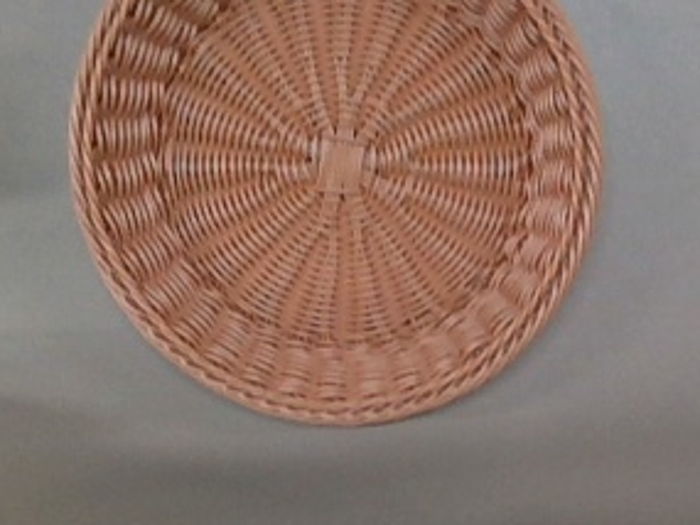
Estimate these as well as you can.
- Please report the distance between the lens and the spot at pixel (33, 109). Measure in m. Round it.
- 0.61m
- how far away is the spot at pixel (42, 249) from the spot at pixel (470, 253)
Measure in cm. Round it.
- 26cm
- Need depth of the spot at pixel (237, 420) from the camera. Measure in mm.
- 615mm
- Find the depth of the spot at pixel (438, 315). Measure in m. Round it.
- 0.58m
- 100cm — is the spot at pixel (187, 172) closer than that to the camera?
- yep
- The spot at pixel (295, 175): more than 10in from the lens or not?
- yep
